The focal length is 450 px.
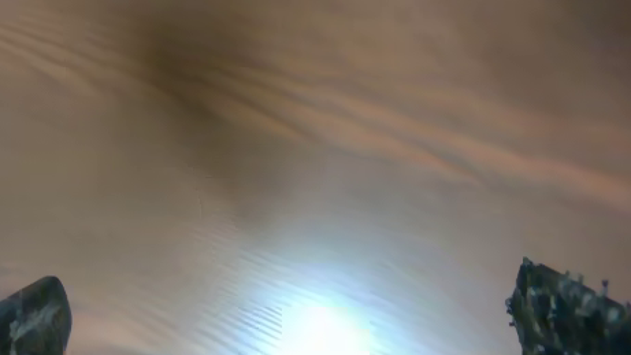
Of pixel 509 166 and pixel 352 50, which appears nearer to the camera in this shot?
pixel 509 166

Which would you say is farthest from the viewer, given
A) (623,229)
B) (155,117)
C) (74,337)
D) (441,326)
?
(74,337)

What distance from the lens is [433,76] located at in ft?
0.88

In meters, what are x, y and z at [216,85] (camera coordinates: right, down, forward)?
(-0.072, -0.066, 0.314)

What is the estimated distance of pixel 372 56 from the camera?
28.0 cm

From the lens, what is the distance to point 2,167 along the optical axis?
0.38 metres

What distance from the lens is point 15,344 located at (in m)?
0.07

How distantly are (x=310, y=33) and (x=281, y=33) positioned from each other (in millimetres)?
21

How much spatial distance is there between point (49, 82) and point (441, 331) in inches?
14.26

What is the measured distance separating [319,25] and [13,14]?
0.30 metres

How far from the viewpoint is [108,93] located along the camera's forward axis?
1.130ft

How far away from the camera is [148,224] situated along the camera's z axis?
13.04 inches

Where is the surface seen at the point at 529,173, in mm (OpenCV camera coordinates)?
(116, -3, 253)

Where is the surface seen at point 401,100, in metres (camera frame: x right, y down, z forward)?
(0.052, -0.047, 0.274)

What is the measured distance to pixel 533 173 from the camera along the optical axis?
25.3 cm

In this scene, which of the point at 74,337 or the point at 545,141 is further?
the point at 74,337

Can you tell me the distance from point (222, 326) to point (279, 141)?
0.445 feet

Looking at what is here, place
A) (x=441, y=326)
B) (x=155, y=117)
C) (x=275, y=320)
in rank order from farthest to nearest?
(x=155, y=117), (x=275, y=320), (x=441, y=326)

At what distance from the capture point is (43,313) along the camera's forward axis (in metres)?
0.08

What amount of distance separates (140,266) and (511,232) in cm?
25.7

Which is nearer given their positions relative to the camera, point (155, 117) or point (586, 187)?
point (586, 187)

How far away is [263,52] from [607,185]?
0.22 m

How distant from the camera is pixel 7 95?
381mm
